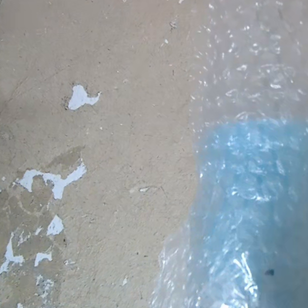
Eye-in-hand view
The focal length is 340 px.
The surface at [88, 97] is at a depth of 12.3 inches.
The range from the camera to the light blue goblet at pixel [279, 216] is 4.7 inches.
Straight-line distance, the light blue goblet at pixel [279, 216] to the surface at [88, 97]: 8.8 inches.
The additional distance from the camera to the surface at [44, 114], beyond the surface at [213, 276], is 7.9 inches.
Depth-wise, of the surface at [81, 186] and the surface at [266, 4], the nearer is the surface at [266, 4].
